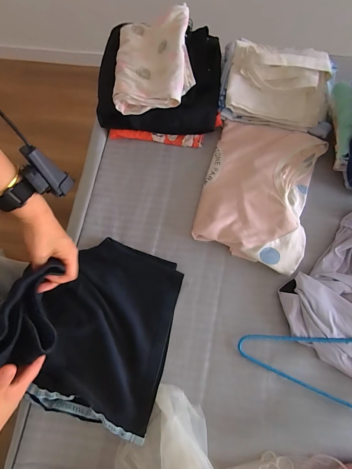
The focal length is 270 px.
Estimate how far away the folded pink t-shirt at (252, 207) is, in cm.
55.0
